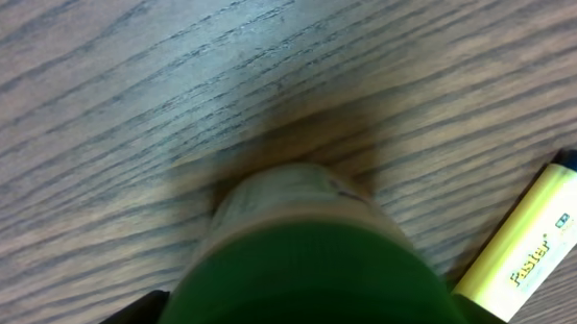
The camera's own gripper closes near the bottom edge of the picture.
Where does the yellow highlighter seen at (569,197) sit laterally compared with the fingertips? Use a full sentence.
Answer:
Relative to the jaws, the side-to-side position of the yellow highlighter is 3.7 inches right.
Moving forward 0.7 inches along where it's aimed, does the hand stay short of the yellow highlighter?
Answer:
yes
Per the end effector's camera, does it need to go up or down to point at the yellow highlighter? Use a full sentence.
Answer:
To face the yellow highlighter head-on, the arm should shift in its camera frame up.
